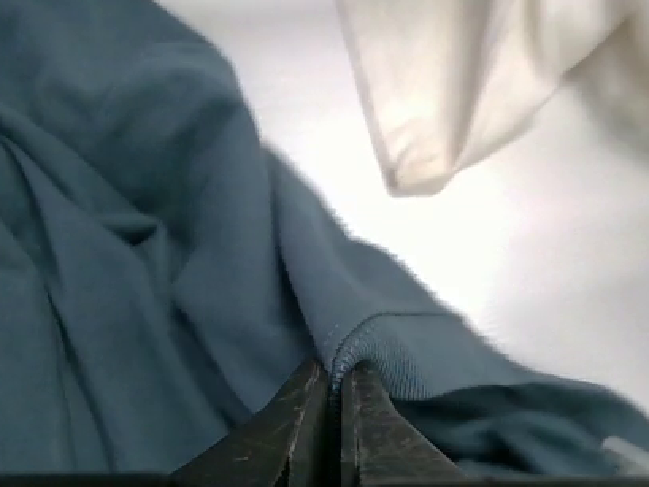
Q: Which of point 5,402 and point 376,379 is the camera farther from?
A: point 5,402
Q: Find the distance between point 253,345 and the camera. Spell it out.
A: nineteen centimetres
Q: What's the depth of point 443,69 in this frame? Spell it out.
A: twenty-nine centimetres
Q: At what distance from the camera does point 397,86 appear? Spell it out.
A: twenty-nine centimetres
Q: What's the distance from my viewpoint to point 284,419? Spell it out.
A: ten centimetres
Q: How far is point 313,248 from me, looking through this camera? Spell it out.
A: eighteen centimetres
